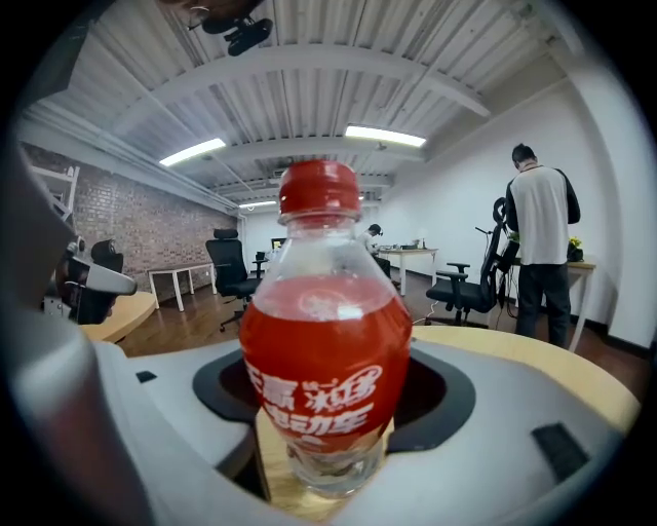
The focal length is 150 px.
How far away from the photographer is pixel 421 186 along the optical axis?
3062mm

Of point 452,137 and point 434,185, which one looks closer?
point 452,137

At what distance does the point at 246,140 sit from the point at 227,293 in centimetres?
265.1

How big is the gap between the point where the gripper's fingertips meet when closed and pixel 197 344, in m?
1.937

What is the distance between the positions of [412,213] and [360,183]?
1695 mm

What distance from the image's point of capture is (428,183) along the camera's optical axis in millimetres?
2812

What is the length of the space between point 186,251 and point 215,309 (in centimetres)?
199.7

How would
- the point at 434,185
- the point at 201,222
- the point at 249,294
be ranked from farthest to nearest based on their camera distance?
the point at 201,222, the point at 434,185, the point at 249,294

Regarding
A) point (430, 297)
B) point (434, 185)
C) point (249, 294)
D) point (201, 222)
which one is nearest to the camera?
point (430, 297)

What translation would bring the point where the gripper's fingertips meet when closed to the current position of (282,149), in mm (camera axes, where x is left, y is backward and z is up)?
(850, -2253, 2046)

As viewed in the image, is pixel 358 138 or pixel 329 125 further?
pixel 358 138

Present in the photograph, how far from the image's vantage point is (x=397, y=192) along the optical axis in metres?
4.030

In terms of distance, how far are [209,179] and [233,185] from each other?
0.688 metres

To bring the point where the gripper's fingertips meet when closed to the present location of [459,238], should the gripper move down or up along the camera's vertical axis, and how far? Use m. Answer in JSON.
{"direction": "up", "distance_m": 0.450}

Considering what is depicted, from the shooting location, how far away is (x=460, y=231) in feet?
7.389

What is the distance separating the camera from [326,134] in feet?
7.648

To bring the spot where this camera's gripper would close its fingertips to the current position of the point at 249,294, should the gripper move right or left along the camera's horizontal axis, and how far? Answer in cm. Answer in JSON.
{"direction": "left", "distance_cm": 86.3}

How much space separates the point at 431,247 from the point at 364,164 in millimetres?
2575

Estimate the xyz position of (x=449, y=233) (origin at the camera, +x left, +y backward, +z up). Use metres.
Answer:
(-2.257, -2.527, 0.523)

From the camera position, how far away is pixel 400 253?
236.3cm

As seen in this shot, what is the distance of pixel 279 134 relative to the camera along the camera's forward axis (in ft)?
7.173

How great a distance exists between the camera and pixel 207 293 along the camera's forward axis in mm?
2999

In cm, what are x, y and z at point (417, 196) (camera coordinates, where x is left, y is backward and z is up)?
(-206.1, -327.5, 153.6)

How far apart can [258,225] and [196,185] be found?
2.564 meters

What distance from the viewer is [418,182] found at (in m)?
3.128

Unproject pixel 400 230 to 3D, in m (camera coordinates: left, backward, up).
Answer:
(-2.000, -4.176, 0.871)

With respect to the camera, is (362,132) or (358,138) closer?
(362,132)
